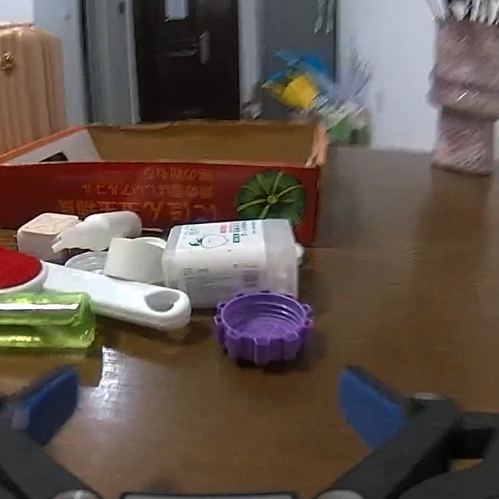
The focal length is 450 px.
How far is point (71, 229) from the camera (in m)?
0.325
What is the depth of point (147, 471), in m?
0.177
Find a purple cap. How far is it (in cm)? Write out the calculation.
Pixel: (264, 327)
Edges: (215, 332), (313, 324)
Size in pixels = sqrt((313 - 215)**2 + (332 - 324)**2) = 98 px
Real size ~ 5.3 cm
Depth = focal length * real size / size in pixels = 450 * 5.3 / 98 = 24.3 cm
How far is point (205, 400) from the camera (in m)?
0.218
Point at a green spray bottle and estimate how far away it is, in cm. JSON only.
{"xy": [20, 321], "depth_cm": 24.8}
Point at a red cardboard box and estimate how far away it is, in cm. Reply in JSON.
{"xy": [148, 190], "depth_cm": 38.3}
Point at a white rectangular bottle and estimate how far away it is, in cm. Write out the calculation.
Pixel: (233, 260)
Edges: (163, 269), (300, 259)
Size in pixels = sqrt((300 - 163)**2 + (269 - 259)**2) = 137 px
Real size ~ 8.4 cm
Depth = focal length * real size / size in pixels = 450 * 8.4 / 137 = 27.6 cm
